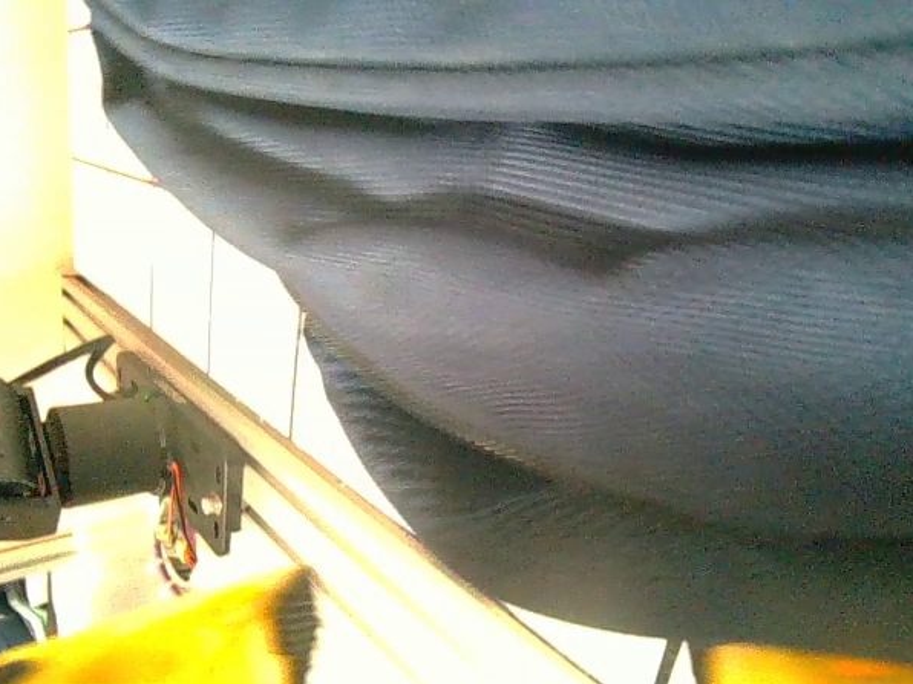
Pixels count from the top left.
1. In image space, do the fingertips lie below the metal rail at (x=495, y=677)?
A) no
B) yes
A
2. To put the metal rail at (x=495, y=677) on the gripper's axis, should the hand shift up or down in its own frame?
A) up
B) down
B
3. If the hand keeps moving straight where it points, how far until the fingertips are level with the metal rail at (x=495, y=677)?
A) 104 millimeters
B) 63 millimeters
B
